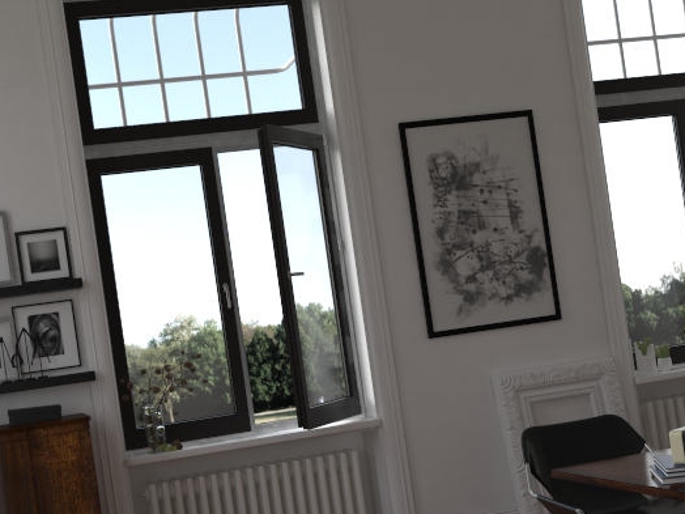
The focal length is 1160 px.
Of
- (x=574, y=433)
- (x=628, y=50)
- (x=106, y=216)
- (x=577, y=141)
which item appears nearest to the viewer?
(x=574, y=433)

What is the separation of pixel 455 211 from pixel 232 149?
1425mm

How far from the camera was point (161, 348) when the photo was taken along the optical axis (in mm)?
6893

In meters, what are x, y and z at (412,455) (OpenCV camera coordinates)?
(0.42, 1.20, 6.99)

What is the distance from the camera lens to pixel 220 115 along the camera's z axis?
23.5ft

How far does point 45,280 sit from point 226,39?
1.92 metres

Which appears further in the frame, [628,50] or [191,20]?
[628,50]

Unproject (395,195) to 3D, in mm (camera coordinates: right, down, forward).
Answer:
(316, -369, 7128)

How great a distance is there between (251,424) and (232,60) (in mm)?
2236

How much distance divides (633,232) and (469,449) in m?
1.93

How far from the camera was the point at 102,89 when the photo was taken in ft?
22.8

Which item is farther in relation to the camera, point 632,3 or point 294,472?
point 632,3

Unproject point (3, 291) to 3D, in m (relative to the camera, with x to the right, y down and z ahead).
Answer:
(-1.85, 0.18, 6.22)

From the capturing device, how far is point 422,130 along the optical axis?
7.21 m

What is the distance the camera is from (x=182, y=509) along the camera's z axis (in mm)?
6669

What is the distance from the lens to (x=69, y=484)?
577cm

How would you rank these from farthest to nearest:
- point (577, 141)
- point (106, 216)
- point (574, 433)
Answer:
point (577, 141), point (106, 216), point (574, 433)

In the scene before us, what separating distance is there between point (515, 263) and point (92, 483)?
3.00 m

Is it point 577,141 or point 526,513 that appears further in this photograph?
point 577,141

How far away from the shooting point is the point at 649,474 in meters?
4.55

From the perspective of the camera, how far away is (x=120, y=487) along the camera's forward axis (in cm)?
644

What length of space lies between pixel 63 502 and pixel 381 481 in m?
2.09

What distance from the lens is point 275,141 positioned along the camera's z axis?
22.0 ft
